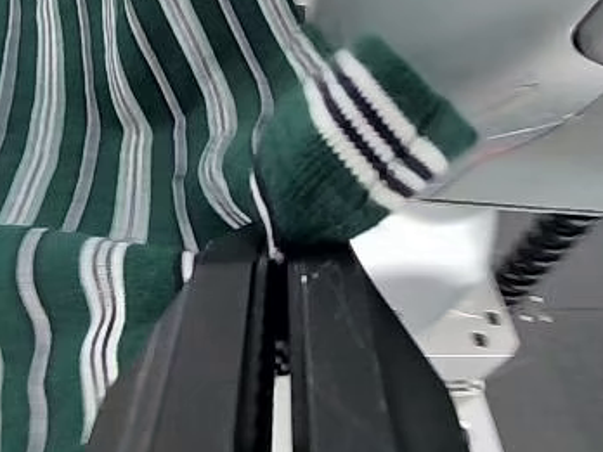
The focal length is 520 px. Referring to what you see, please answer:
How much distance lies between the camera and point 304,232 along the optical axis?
77 millimetres

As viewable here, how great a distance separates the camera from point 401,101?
7.2cm

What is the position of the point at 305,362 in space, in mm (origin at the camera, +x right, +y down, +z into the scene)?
(1, 16, 63)

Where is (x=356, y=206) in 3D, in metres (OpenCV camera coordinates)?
(0.008, -0.003, 0.076)

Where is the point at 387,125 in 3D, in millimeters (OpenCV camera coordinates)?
(12, -14, 73)

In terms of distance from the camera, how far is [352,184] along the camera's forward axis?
0.243 feet

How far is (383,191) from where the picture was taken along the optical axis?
7.4cm

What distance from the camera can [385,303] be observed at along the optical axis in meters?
0.069

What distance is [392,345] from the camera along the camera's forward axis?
0.065 m

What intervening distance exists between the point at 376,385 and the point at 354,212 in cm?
2.5

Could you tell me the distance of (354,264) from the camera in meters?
0.075

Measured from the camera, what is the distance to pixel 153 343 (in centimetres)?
6.5

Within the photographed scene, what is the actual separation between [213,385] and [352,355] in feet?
0.055

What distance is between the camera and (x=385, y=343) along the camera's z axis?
65 millimetres
